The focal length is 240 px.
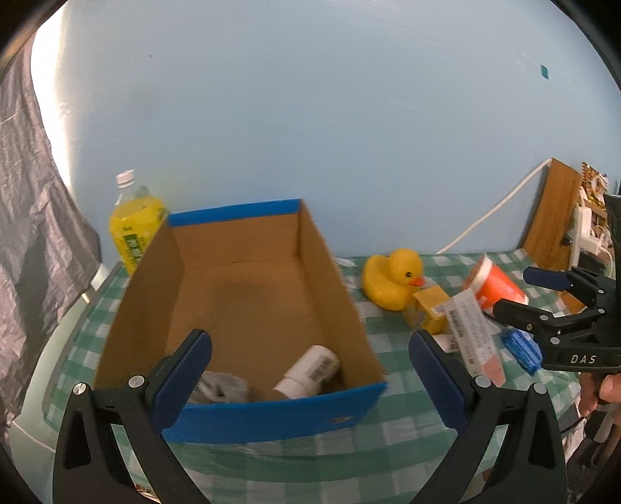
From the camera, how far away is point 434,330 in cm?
26.6

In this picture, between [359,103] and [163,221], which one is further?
[163,221]

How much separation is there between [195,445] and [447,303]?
32.5 centimetres

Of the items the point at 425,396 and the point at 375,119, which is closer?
the point at 425,396

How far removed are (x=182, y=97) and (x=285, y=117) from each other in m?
0.16

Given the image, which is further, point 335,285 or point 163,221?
point 163,221

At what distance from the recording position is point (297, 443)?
7.35 inches

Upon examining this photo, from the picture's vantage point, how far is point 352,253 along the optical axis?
0.44 metres

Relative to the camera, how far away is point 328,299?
26.4 cm

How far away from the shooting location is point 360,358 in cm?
17.8

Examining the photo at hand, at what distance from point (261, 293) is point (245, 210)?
130mm

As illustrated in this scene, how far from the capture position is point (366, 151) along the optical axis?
331 mm

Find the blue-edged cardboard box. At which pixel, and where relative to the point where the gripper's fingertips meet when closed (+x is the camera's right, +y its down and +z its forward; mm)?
(248, 310), offset (-85, 34, 198)

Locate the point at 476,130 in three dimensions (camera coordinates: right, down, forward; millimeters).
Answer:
(295, -233, 298)

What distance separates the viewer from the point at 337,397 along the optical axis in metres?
0.13

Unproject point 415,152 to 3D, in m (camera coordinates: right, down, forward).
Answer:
(0.171, -0.176, 0.331)

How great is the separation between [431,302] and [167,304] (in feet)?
1.18

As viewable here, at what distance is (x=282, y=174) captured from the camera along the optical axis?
1.140 feet
